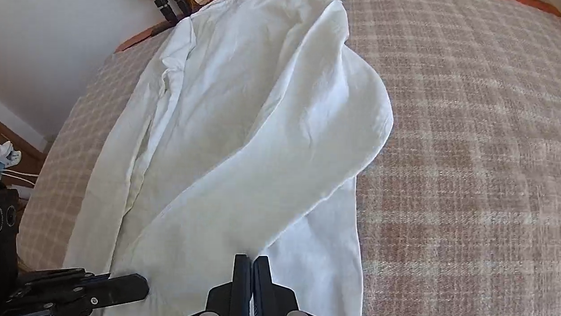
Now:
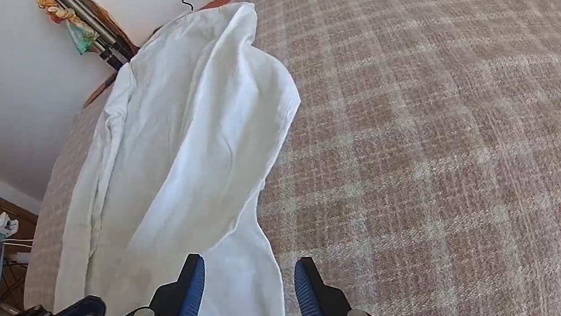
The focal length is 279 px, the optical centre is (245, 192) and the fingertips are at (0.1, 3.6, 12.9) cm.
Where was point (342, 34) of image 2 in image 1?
[432, 68]
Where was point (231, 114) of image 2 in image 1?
[321, 107]
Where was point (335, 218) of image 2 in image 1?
[415, 239]
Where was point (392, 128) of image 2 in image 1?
[469, 174]
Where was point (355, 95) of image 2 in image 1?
[442, 132]
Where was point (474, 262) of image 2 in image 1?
[505, 299]
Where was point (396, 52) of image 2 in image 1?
[478, 105]
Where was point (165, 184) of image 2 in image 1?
[234, 157]
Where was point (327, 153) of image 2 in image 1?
[415, 179]
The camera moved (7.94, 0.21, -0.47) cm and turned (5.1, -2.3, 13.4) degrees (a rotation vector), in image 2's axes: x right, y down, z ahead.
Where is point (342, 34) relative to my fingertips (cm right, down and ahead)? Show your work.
In image 1: (432, 68)
Lens distortion: too large to triangulate
Depth by eye ≈ 23.7 cm
Right of the camera ≈ 9.8 cm
Down from the camera ≈ -16.0 cm
From the fingertips = (right, down, depth) - fingertips = (9.8, -16.0, 23.7) - (0.1, 3.6, 12.9) = (9.7, -19.6, 10.8) cm
Between the fingers? no
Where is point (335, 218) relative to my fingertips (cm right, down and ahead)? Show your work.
In image 1: (415, 239)
Lens distortion: too large to triangulate
Depth by eye ≈ 17.0 cm
Right of the camera ≈ 5.7 cm
Down from the camera ≈ 1.6 cm
From the fingertips = (right, down, depth) - fingertips = (5.7, 1.6, 17.0) - (0.1, 3.6, 12.9) = (5.6, -2.0, 4.1) cm
Between the fingers? no
